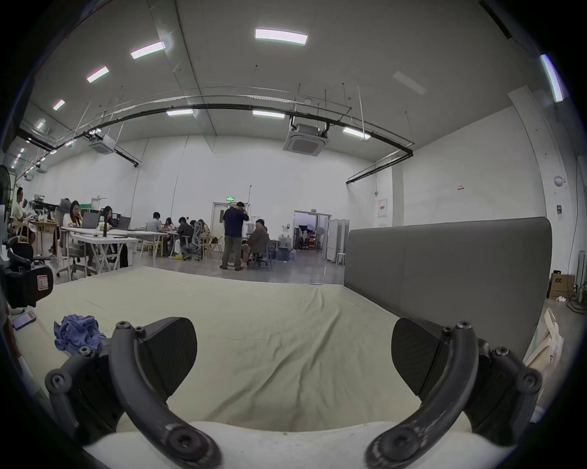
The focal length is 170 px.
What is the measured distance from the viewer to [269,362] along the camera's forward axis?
0.439 m

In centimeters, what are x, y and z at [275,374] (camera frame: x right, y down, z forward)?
(-5.1, 39.6, 38.8)

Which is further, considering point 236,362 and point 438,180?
point 438,180

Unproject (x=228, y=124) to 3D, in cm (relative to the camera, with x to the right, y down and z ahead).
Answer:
(-268.5, -458.1, 592.9)

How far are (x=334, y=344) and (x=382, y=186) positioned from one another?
28.885 feet

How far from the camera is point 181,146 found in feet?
20.678

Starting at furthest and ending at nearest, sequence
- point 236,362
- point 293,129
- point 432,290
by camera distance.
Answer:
1. point 293,129
2. point 432,290
3. point 236,362

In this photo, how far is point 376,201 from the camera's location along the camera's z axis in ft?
26.929

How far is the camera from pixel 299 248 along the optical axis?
329.34 inches

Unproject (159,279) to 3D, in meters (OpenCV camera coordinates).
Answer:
(-0.980, 0.328, 1.002)

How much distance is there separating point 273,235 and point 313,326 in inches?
261.68

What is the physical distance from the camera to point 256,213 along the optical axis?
7.130 metres

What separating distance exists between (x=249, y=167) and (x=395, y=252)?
728.3cm

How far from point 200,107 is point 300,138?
2.571m

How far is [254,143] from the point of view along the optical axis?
705.2 cm

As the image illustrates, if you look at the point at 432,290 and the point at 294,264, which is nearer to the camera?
the point at 432,290

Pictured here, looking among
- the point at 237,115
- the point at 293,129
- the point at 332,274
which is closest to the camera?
the point at 293,129

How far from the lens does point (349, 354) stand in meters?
0.492

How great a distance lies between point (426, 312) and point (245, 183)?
739.2 centimetres

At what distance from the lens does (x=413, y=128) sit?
463.9cm

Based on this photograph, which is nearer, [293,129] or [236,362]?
[236,362]

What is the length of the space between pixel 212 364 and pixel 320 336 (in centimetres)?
42.5

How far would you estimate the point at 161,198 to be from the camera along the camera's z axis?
6169 mm
